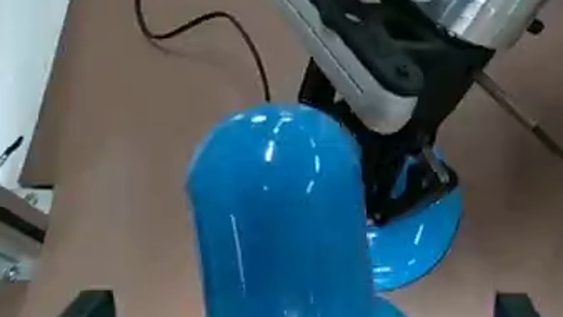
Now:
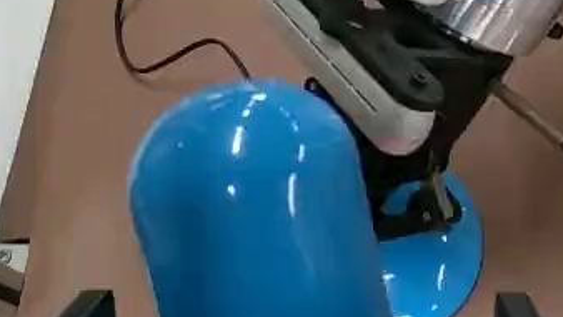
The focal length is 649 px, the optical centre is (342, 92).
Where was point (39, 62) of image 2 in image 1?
[63, 24]
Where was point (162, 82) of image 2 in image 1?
[175, 48]
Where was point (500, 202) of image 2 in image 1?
[480, 174]
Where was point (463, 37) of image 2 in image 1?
[449, 31]
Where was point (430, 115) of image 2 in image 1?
[413, 100]
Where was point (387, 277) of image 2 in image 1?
[372, 239]
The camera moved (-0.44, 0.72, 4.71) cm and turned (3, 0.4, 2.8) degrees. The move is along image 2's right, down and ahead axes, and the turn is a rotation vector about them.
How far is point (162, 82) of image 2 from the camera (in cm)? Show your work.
Match in image 1: (175, 48)
Lens distortion: small
Without the rotation = (175, 48) rotated by (-3, -0.4, -2.8) degrees = (169, 90)
Parallax in y = 90 - 82 = 8 px, too small to triangulate
Depth by eye ≈ 55.4 cm
